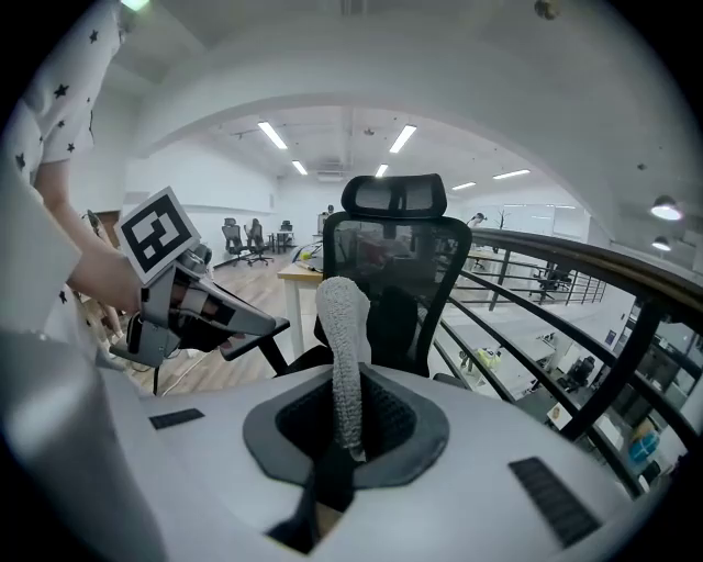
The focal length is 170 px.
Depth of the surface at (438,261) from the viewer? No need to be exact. Maybe 19 in.
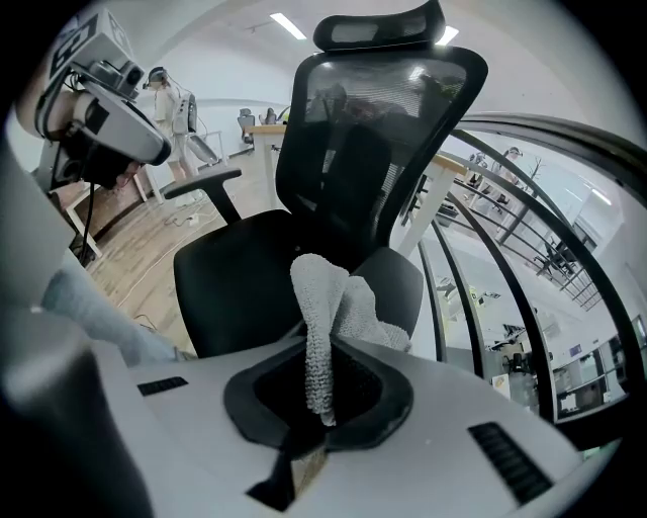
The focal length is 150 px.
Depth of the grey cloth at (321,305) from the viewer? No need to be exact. Maybe 4 in.
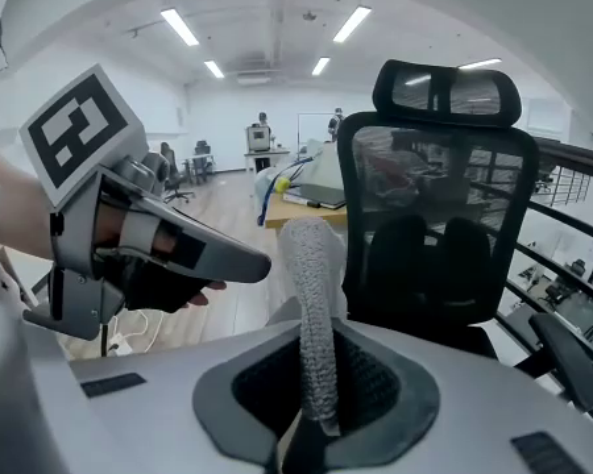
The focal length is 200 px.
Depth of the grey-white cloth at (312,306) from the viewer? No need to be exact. Maybe 4 in.
